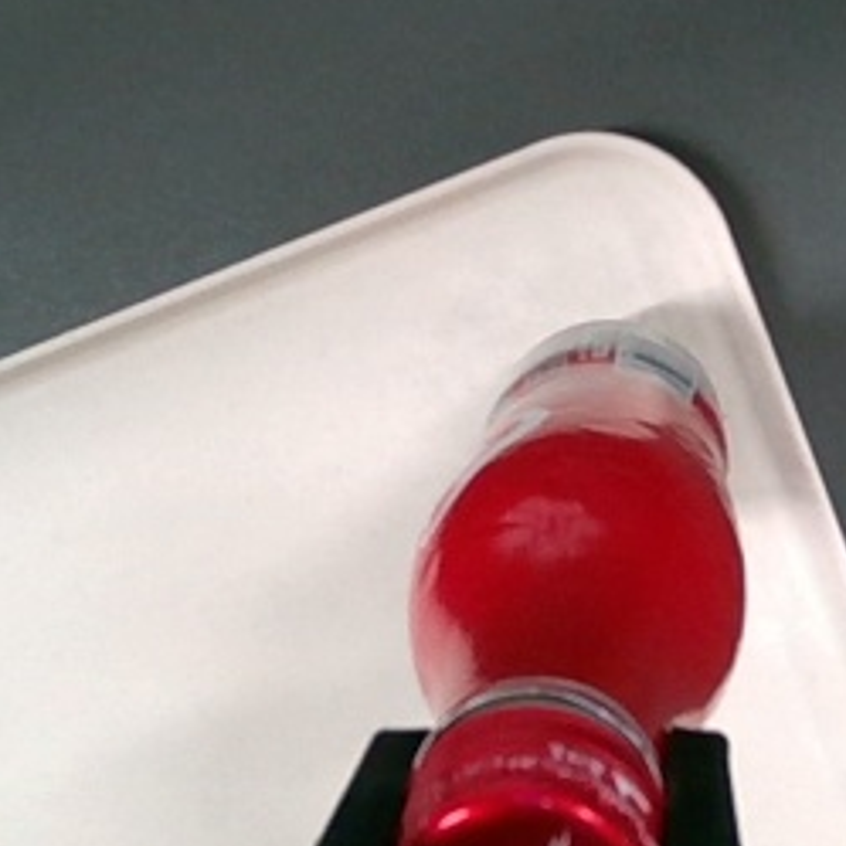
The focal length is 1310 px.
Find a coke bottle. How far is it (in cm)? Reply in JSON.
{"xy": [569, 562], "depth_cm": 17.7}
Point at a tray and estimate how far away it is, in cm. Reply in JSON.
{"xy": [18, 630], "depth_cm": 35.0}
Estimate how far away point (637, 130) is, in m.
0.32
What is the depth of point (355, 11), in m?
0.32
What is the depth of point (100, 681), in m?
0.35
